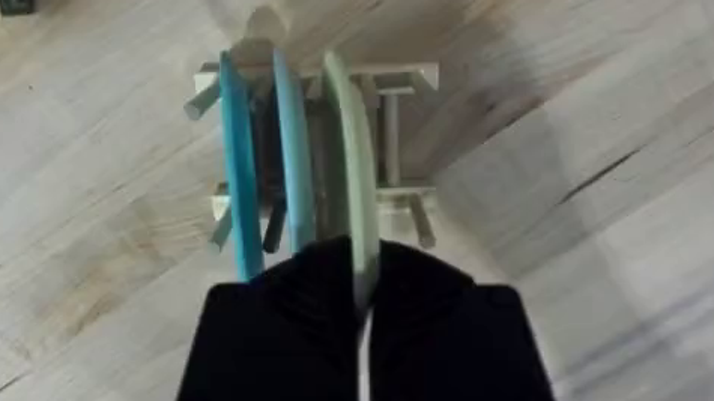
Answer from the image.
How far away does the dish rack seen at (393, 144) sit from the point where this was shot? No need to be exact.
approx. 31 cm
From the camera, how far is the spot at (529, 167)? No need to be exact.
approx. 32 cm
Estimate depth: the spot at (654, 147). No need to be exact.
approx. 32 cm
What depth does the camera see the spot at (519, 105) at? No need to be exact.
approx. 31 cm
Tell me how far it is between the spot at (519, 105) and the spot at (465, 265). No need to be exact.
approx. 10 cm
